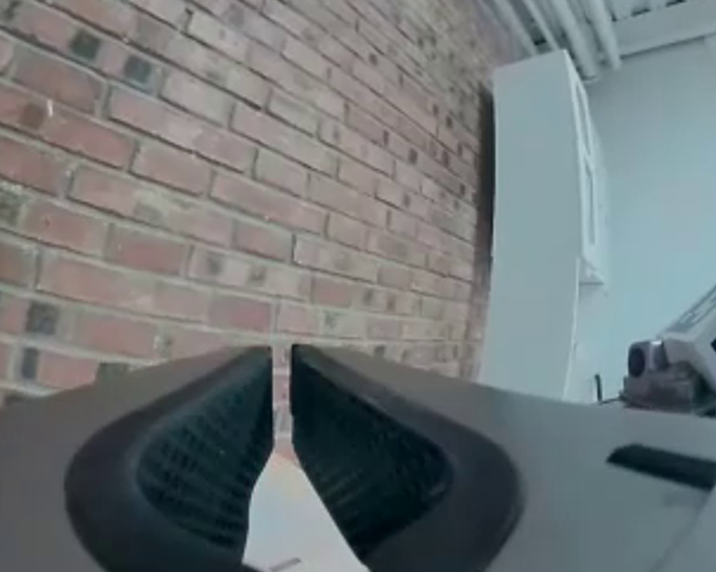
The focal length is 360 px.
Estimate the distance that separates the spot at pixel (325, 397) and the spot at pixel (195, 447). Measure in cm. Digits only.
3.5
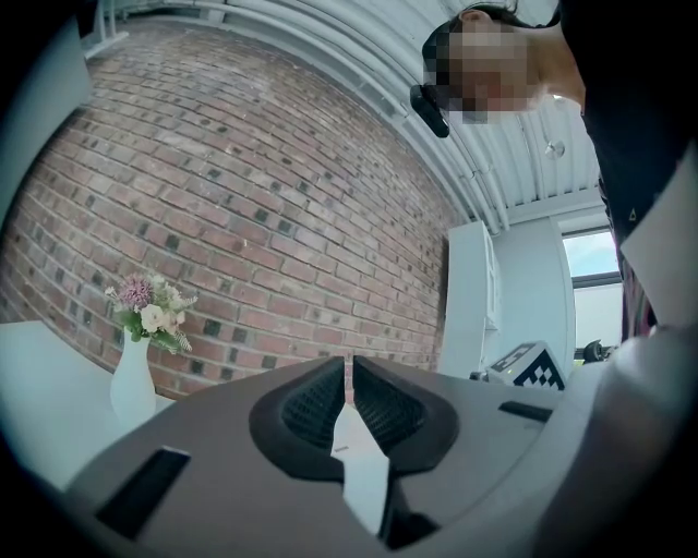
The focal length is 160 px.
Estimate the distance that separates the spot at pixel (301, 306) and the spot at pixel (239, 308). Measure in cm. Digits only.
19.0
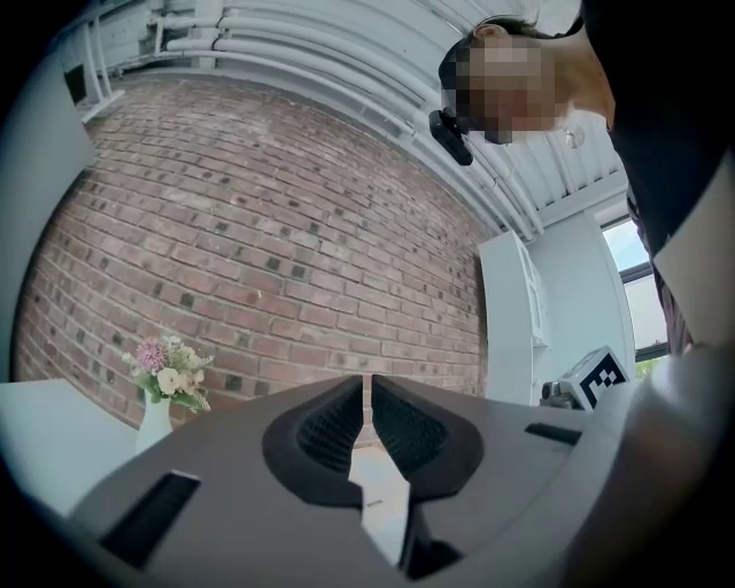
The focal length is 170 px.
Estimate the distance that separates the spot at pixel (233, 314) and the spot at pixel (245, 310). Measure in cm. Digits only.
3.4
